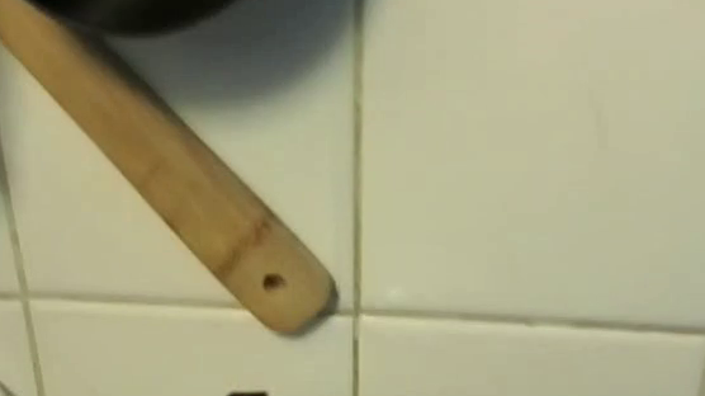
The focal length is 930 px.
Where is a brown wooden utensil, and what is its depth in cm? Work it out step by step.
Pixel: (218, 216)
Opposite edges: (56, 100), (107, 51)
Size in pixels = sqrt((107 - 56)**2 + (100 - 51)**2) = 71 px
Actual size ~ 2.1 cm
Distance = focal length * actual size / size in pixels = 930 * 2.1 / 71 = 27.5 cm
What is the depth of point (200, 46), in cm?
26.8
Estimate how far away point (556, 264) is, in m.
0.28
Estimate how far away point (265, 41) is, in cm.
26.5
